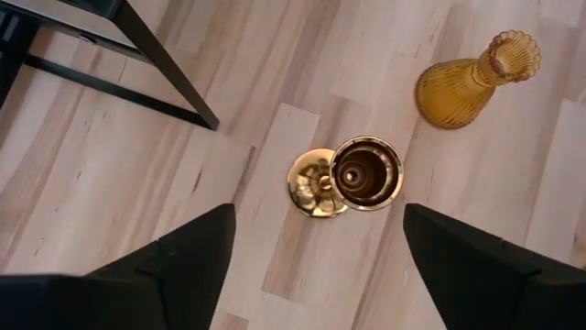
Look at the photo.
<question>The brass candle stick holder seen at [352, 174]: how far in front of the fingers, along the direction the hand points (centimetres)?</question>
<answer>3.1cm along the approach axis.</answer>
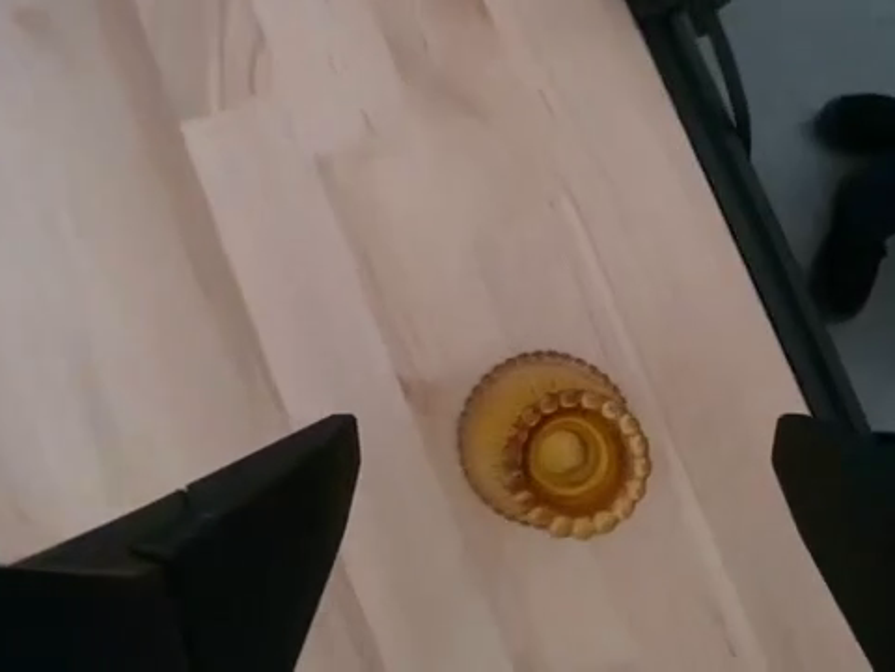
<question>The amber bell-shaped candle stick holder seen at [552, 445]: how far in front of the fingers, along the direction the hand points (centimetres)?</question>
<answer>4.5cm along the approach axis.</answer>
